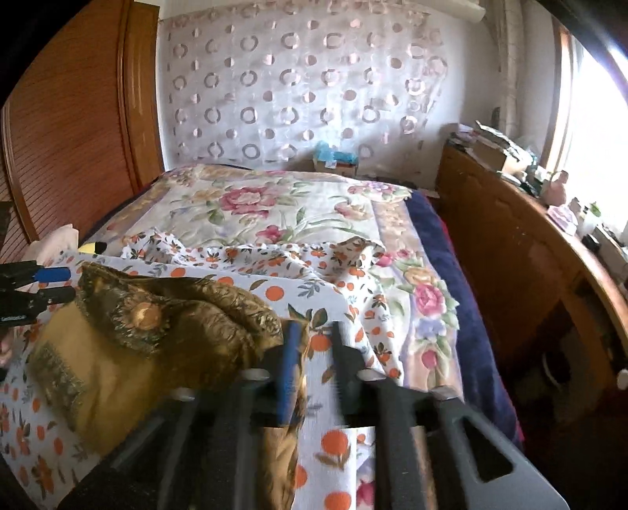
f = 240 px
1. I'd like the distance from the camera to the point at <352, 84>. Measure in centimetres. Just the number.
138.0
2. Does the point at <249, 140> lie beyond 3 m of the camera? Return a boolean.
false
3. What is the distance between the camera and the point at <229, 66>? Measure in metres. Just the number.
1.277
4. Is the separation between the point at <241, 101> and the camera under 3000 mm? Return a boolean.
true
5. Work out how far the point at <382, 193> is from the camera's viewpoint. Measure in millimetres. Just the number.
1226
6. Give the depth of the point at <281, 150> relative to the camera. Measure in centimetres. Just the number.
179.0
